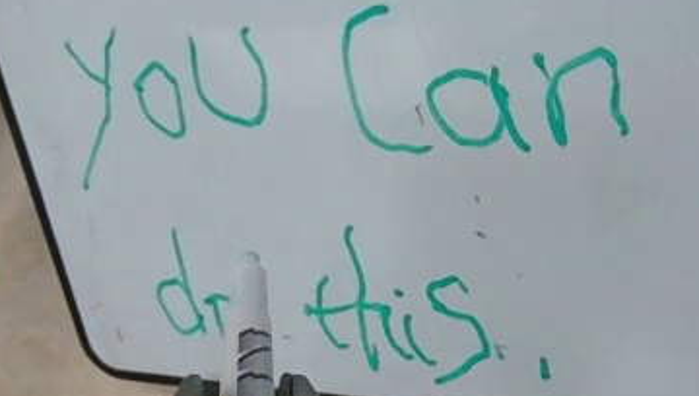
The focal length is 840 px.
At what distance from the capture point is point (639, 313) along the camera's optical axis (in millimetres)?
291

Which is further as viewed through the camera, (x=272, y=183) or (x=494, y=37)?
(x=272, y=183)

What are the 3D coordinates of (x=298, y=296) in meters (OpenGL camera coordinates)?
(-0.022, -0.041, -0.345)

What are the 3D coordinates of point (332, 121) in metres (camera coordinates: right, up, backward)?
(-0.007, 0.027, -0.309)

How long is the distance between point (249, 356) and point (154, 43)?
8.32 inches

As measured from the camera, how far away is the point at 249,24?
0.31 metres

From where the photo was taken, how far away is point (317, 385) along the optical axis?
0.36 meters

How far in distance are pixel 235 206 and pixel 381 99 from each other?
0.08m

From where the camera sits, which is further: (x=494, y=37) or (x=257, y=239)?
(x=257, y=239)

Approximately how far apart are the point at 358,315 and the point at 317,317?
0.02 metres

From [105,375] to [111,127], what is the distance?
0.507 ft

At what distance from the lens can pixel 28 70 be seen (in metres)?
0.35

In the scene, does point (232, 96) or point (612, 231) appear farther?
point (232, 96)

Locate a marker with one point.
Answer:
[249, 325]

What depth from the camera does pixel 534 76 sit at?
0.28 meters

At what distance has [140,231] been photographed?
1.198ft

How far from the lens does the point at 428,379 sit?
13.21 inches

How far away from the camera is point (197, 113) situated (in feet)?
1.08
